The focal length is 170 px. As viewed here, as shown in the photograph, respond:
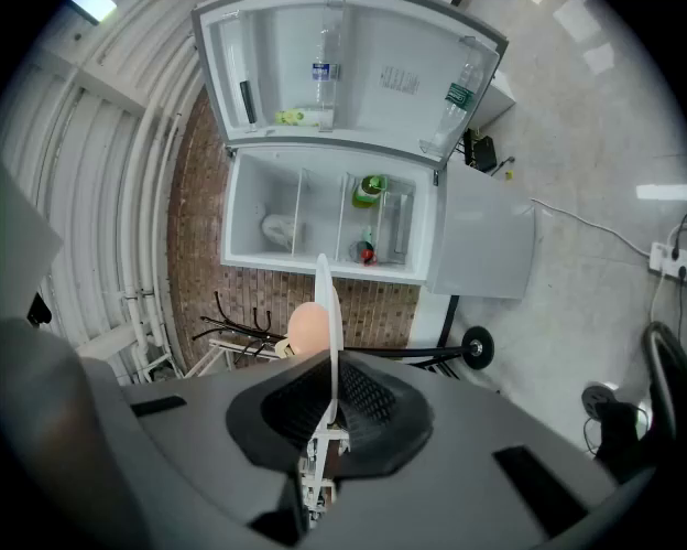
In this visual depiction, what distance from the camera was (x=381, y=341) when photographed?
51.92 inches

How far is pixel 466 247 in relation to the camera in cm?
54.8

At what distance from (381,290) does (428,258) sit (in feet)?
2.166

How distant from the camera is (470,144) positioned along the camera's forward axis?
936 mm

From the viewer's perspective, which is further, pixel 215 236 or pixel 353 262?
pixel 215 236

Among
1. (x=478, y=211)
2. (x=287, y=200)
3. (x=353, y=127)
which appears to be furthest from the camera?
(x=287, y=200)

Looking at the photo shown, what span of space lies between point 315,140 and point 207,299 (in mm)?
1433

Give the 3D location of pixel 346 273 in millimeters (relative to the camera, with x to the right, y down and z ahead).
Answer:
(10, -4, 606)

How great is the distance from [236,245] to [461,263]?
0.891m

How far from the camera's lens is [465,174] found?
494 millimetres

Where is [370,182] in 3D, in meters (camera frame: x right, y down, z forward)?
(0.114, -0.389, 0.641)

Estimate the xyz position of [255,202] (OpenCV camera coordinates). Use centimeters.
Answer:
(-40.8, -33.9, 68.6)

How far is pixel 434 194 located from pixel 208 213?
1.485m

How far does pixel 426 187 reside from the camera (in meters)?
0.568

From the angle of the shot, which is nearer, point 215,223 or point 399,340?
point 215,223

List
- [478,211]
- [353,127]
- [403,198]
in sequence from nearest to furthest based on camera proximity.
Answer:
[353,127] < [478,211] < [403,198]

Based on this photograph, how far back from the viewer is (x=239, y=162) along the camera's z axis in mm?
506

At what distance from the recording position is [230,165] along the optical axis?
0.505 metres

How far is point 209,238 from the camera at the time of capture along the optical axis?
1.071 metres

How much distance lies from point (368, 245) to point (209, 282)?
128.3 centimetres

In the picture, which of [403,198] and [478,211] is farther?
[403,198]

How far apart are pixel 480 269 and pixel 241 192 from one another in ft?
3.342

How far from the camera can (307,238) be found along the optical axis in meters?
0.992
